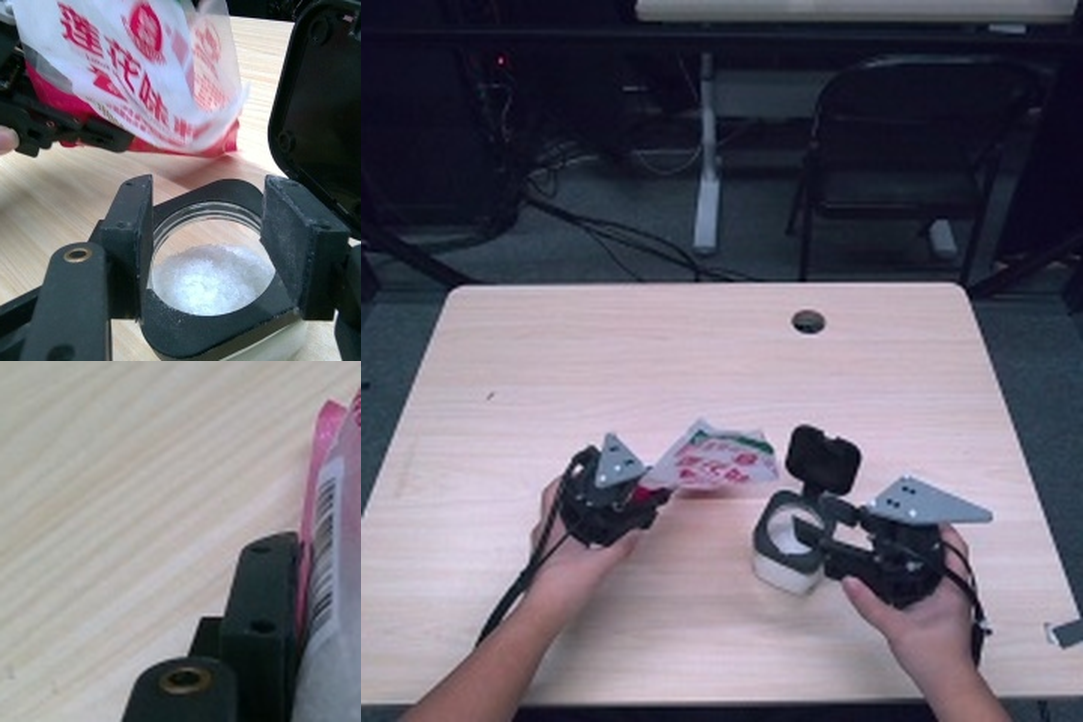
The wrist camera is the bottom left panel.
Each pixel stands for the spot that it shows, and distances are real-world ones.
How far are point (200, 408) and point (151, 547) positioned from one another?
5.9 centimetres

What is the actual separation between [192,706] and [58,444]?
6.47 inches

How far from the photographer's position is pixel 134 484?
0.668ft

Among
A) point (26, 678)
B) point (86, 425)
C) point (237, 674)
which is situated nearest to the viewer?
point (237, 674)

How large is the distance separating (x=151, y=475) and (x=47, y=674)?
0.070 meters

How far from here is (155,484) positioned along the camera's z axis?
202 millimetres

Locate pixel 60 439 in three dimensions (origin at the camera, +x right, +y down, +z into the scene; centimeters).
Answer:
(-3.8, -3.4, 22.4)

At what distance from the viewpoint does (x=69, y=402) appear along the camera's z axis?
234 mm

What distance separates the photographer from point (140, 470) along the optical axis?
207 millimetres

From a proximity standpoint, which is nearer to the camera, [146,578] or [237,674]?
[237,674]

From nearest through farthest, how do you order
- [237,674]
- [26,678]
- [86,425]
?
1. [237,674]
2. [26,678]
3. [86,425]

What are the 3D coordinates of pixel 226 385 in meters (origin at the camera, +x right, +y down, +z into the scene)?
(0.017, -0.055, 0.223)

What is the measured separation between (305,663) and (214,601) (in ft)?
0.279

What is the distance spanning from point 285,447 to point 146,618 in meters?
0.071

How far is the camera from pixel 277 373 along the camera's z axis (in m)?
0.221

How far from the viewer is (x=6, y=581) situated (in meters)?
0.192

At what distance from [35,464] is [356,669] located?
6.43 inches

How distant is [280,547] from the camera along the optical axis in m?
0.108

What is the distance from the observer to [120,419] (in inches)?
8.80

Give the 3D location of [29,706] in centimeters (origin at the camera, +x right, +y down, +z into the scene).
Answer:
(-3.7, 4.2, 16.6)

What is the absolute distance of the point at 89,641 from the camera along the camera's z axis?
0.173 metres

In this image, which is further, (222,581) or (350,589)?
(222,581)
